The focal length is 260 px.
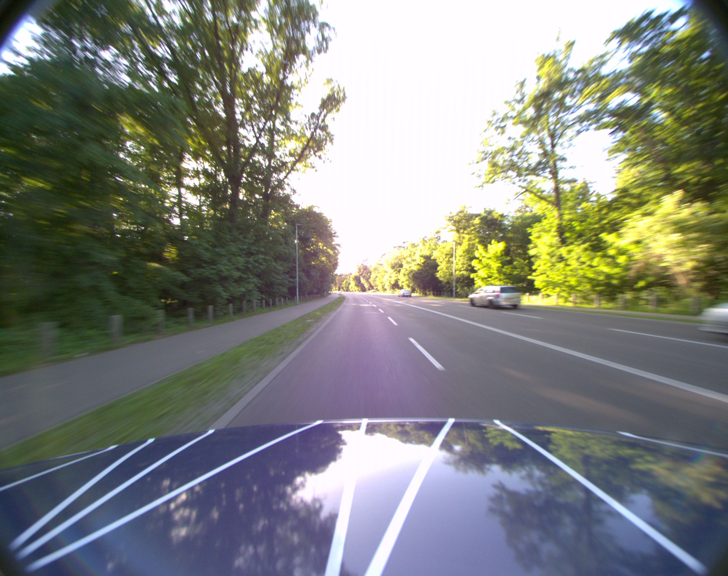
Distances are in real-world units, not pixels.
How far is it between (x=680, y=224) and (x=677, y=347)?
1199 cm

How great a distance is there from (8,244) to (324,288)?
45072 mm

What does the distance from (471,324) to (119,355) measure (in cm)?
1175

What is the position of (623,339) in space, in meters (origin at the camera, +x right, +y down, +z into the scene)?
(7.16, 1.35, 7.08)

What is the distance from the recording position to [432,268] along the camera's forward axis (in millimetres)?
49584

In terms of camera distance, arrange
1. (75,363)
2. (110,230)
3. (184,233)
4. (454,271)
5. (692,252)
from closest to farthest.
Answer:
(75,363), (110,230), (184,233), (692,252), (454,271)

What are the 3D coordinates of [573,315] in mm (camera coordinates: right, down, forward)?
(10066, 1197, 12342)

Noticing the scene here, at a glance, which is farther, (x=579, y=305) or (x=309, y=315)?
(x=579, y=305)

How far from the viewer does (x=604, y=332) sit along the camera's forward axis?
8.14 meters

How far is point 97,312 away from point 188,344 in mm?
3169

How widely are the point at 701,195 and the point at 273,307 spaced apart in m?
30.0

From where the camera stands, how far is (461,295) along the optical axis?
37422mm

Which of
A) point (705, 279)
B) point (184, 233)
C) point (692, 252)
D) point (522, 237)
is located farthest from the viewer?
point (522, 237)

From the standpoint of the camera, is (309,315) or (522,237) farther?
(522,237)

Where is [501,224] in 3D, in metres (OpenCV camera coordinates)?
(19.45, -9.39, 36.53)

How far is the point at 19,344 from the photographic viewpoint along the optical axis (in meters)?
6.11

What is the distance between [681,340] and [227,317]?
18242mm

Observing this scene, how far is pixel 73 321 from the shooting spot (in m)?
7.86

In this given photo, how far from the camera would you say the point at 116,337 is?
24.6ft

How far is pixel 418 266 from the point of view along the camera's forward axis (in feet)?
171

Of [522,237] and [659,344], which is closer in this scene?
[659,344]

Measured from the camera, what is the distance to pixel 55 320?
7746mm

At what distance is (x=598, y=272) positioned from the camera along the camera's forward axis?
60.5 feet
